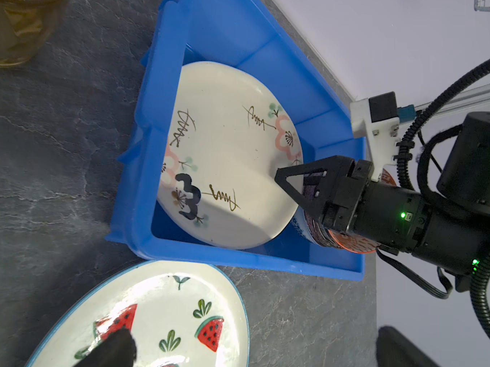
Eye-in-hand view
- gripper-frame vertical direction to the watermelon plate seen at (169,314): down
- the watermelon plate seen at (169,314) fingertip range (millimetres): 160
